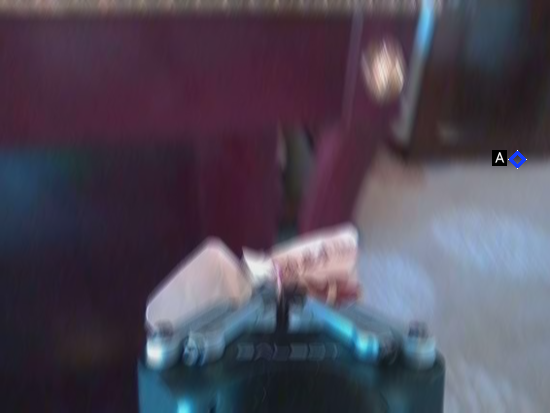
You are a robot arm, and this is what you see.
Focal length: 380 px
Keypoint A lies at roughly 1.77 m from the camera.
